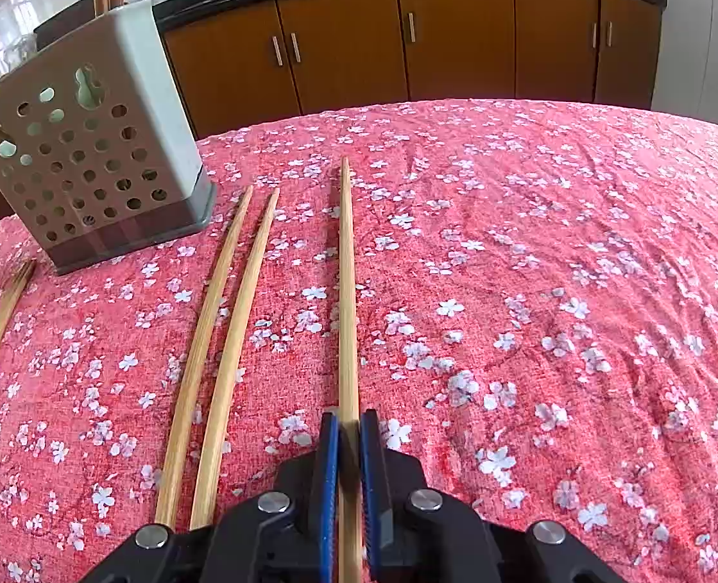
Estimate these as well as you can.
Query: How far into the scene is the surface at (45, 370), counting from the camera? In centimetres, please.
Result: 16.1 cm
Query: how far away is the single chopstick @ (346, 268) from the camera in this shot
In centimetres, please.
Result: 17.8 cm
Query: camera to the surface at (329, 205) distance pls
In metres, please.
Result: 0.223 m
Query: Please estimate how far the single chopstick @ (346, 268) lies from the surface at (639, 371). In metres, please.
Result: 0.133 m
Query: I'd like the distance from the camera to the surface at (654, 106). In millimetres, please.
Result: 1265 mm
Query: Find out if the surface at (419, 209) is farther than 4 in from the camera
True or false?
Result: True
